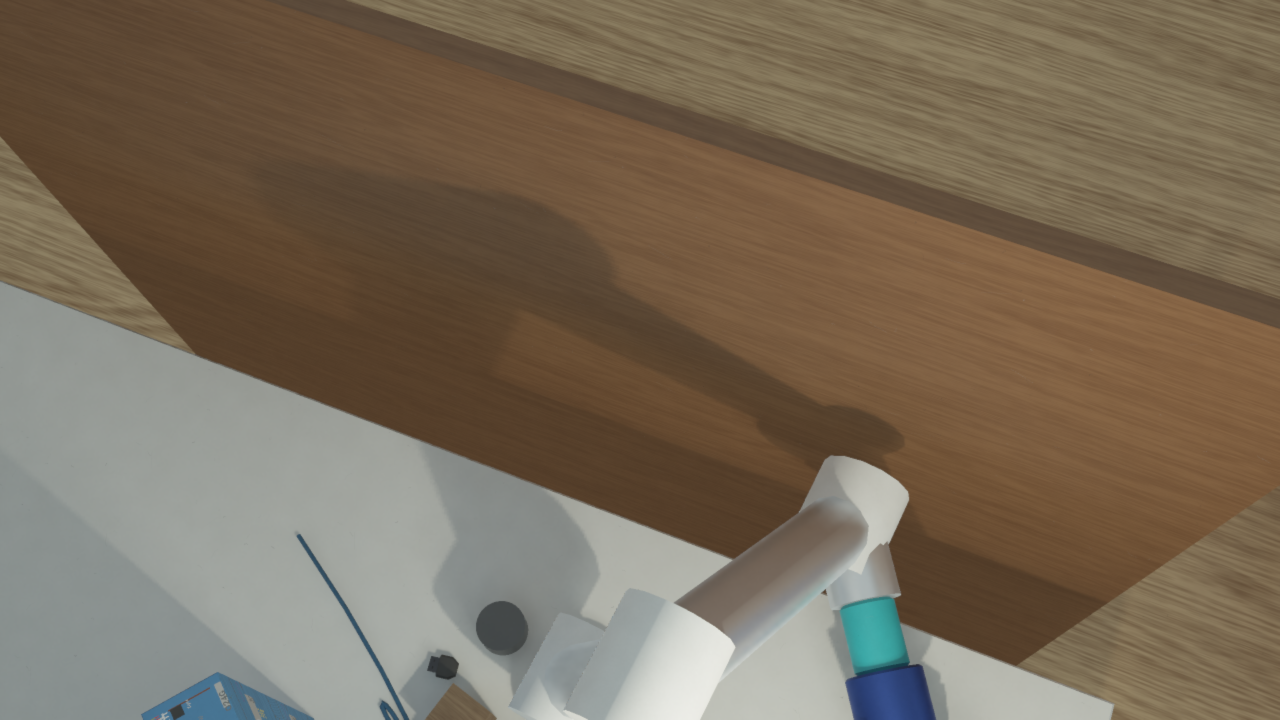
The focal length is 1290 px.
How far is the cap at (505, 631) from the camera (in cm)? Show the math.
Actual size ≈ 4.9 cm
Opposite edges: (483, 609), (520, 646)
Size in the image = √((520 − 483)² + (646 − 609)²) = 52 px
Distance from the camera = focal length × actual size / size in the image = 1290 × 4.9 / 52 = 121.6 cm
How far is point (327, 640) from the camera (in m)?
1.220
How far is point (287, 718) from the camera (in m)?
1.086
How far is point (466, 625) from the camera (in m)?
1.222
